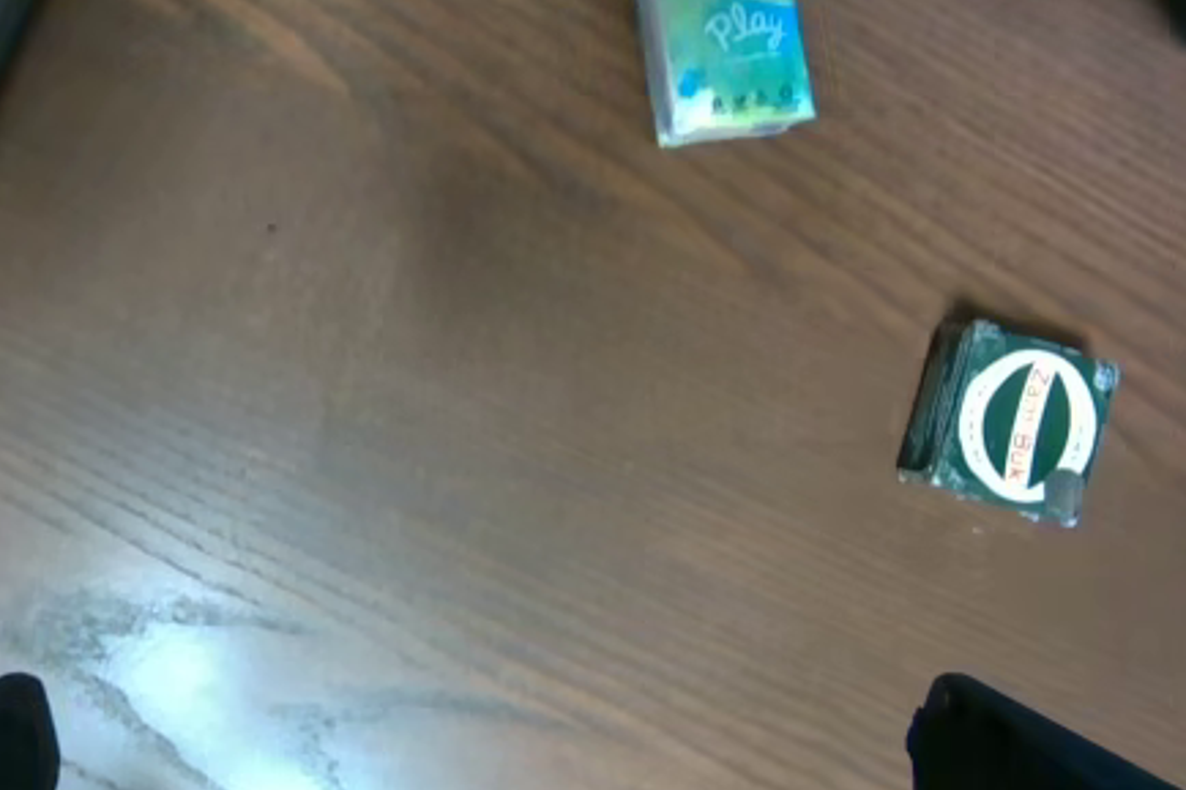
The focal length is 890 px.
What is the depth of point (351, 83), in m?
0.316
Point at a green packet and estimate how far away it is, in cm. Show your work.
Pixel: (728, 72)
Endpoints: (644, 37), (795, 15)
Span in pixels = sqrt((795 - 644)^2 + (37 - 15)^2) = 153 px
Physical span ≈ 5.0 cm
Depth = focal length * physical span / span in pixels = 890 * 5.0 / 153 = 29.1 cm
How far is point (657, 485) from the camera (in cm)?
33.6
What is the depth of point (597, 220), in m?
0.329
